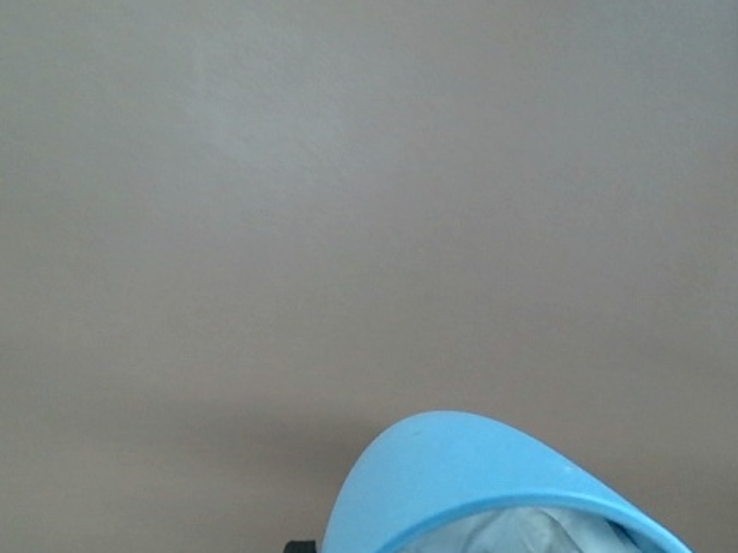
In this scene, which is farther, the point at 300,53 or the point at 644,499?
the point at 644,499

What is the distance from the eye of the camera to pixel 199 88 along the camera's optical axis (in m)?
0.403

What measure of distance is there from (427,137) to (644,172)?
14.0 cm

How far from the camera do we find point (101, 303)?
402 mm

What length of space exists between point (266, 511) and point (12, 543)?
0.161 meters

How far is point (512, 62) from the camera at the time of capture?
41.7cm

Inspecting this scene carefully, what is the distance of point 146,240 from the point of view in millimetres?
403

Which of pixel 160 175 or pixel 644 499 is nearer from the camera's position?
pixel 160 175

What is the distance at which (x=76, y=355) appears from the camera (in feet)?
1.319

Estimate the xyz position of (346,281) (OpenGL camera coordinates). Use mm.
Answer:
(-14, -4, -414)

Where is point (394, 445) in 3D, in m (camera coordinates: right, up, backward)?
(0.007, -0.047, -0.180)

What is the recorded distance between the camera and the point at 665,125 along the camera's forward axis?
426mm

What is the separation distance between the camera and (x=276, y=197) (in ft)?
1.341

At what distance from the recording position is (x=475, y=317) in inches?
16.57

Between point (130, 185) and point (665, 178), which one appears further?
point (665, 178)

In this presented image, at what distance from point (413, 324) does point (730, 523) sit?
0.850ft

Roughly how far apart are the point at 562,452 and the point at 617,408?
0.152ft

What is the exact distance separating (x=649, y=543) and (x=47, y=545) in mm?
394

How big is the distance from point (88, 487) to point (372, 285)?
220mm

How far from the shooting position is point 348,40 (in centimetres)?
40.9

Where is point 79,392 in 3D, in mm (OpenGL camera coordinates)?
(-179, -72, -403)
